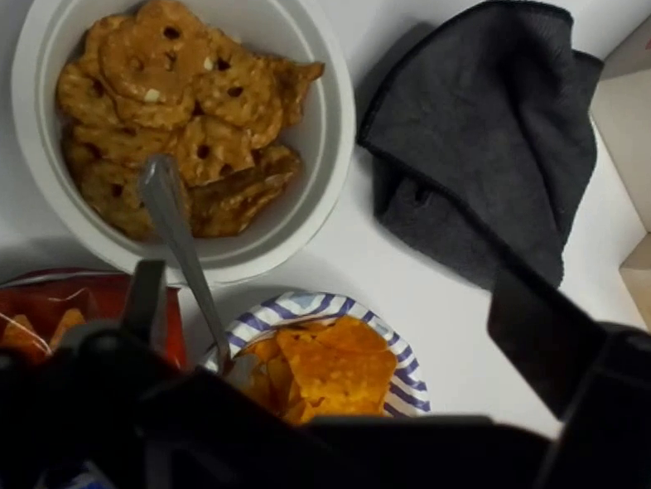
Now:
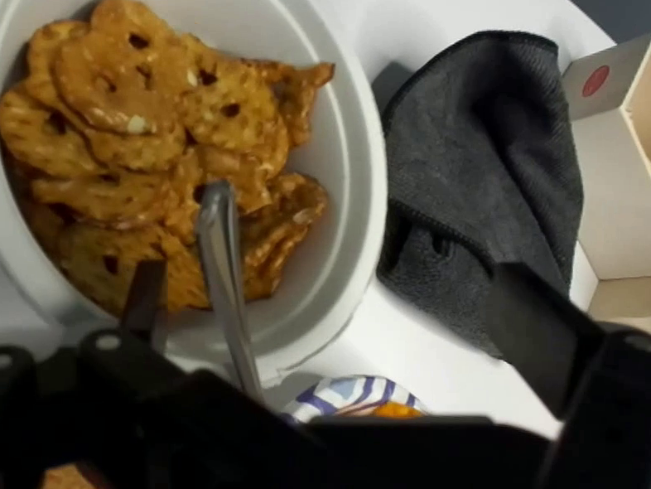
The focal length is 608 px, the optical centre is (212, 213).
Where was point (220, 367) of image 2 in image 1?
[180, 273]
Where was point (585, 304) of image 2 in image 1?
[624, 253]
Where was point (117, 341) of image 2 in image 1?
on the gripper
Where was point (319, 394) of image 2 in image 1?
[279, 302]
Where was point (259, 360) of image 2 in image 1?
[212, 272]
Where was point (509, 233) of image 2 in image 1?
[503, 186]
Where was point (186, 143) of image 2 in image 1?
[194, 113]
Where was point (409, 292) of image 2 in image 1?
[395, 232]
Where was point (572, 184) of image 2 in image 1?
[583, 142]
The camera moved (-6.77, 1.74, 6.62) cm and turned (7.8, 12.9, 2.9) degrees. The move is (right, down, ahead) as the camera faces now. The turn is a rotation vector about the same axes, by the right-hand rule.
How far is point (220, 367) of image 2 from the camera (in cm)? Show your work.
In image 1: (180, 273)
Lens distortion: small
With the camera's turn undone = (180, 273) rotated by (-7.8, -12.9, -2.9) degrees = (42, 368)
Disparity in x = 42 - 220 = -178 px
Pixels from centre = 42 - 212 = -170 px
Depth = (focal length × move right - pixels from centre × move ahead) / disparity = (608 × (-6.77) - (-170) × 6.62) / (-178) = (-4116.16 - (-1125.4)) / (-178) = -2990.76 / (-178) = 16.8 cm
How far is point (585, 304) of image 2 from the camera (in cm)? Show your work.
In image 1: (624, 253)
Lens distortion: small
With the camera's turn undone = (624, 253) rotated by (-7.8, -12.9, -2.9) degrees = (456, 313)
Disparity in x = 456 - 585 = -129 px
Pixels from centre = 456 - 212 = 244 px
Depth = (focal length × move right - pixels from centre × move ahead) / disparity = (608 × (-6.77) - 244 × 6.62) / (-129) = (-4116.16 - 1615.28) / (-129) = -5731.44 / (-129) = 44.4 cm
